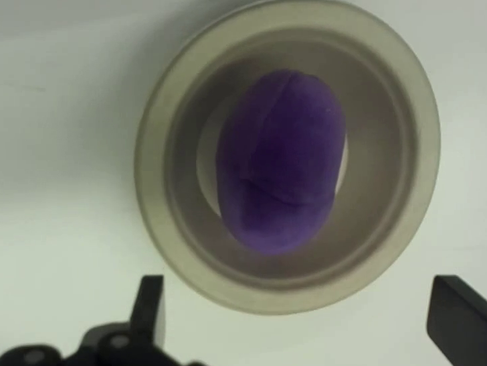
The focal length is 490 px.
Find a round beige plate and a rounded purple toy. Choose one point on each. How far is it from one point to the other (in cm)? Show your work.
Round beige plate: pixel (319, 37), depth ~ 25.4 cm
Rounded purple toy: pixel (280, 145), depth ~ 20.0 cm
Difference in the image plane ~ 7.1 cm
Depth difference = 25.4 - 20.0 = 5.4 cm
Straight-line distance = sqrt(difference in the image plane**2 + depth difference**2) = sqrt(7.1**2 + 5.4**2) = 8.9 cm
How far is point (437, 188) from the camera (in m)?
0.30
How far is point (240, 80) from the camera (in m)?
0.26
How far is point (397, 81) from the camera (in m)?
0.25
